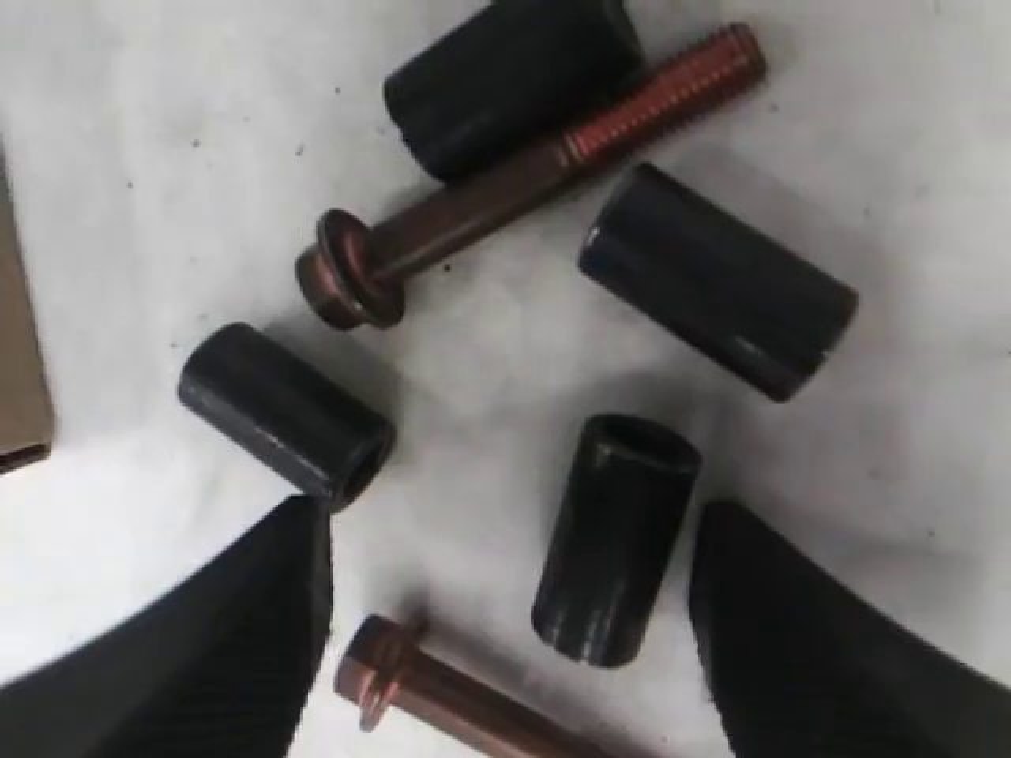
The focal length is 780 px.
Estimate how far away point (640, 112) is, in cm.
10.7
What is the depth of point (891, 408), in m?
0.116
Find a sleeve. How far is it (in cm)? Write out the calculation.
Position in the image: (613, 536)
Endpoints: (577, 660), (649, 421)
Size in the image = √((649 - 577)² + (660 - 421)²) = 250 px
Actual size ≈ 3.8 cm
Distance from the camera = focal length · actual size / size in the image = 780 · 3.8 / 250 = 11.9 cm
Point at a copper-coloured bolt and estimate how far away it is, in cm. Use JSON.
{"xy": [539, 168], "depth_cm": 11.3}
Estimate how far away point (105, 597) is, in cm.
18.2
